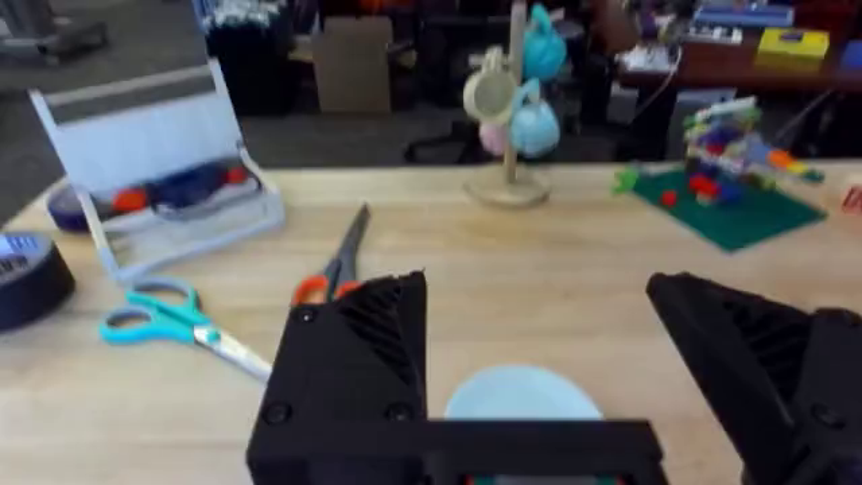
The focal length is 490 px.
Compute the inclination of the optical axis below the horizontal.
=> About 36°
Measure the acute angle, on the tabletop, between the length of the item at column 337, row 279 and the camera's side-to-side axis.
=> About 70°
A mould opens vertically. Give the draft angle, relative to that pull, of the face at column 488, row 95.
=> About 21°
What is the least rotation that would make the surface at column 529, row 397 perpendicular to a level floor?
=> About 84°
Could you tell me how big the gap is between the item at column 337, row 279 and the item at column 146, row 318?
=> About 6.1 centimeters
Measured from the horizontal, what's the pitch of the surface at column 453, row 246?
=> About 0°
